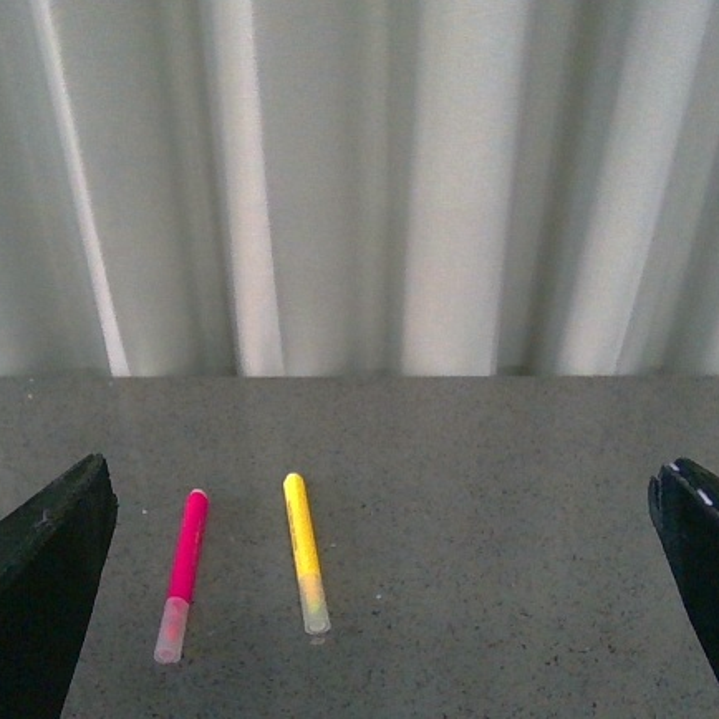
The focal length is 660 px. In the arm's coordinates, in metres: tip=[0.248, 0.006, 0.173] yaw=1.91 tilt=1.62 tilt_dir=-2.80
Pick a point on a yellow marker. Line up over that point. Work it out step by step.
Yellow marker: pixel (308, 574)
Going straight down, the gripper lands: below the picture
Gap right in the picture: about -0.024 m
Gap up in the picture: about 0.233 m
Picture right, in the arm's axes = (cos(yaw), sin(yaw)) = (cos(1.91), sin(1.91)) = (-0.333, 0.943)
Picture up, in the arm's axes = (-sin(yaw), cos(yaw)) = (-0.943, -0.333)
Move = gap right * picture right + gap up * picture up = -0.024 * (-0.333, 0.943) + 0.233 * (-0.943, -0.333) = (-0.212, -0.100) m
New position = tip + move = (0.248, 0.006) + (-0.212, -0.100) = (0.036, -0.094) m
Distance to move = sqrt((-0.212)^2 + (-0.100)^2) = 0.234 m
Already lined up (within 0.02 m)? 0.234 >= 0.02, so no
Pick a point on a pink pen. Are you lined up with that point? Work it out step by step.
Pink pen: pixel (188, 557)
Going straight down, the gripper lands: below the picture
Gap right in the picture: about -0.105 m
Gap up in the picture: about 0.246 m
Picture right, in the arm's axes = (cos(yaw), sin(yaw)) = (cos(1.91), sin(1.91)) = (-0.333, 0.943)
Picture up, in the arm's axes = (-sin(yaw), cos(yaw)) = (-0.943, -0.333)
Move = gap right * picture right + gap up * picture up = -0.105 * (-0.333, 0.943) + 0.246 * (-0.943, -0.333) = (-0.197, -0.181) m
New position = tip + move = (0.248, 0.006) + (-0.197, -0.181) = (0.051, -0.175) m
Distance to move = sqrt((-0.197)^2 + (-0.181)^2) = 0.268 m
Lined up (within 0.02 m)? 0.268 >= 0.02, so no
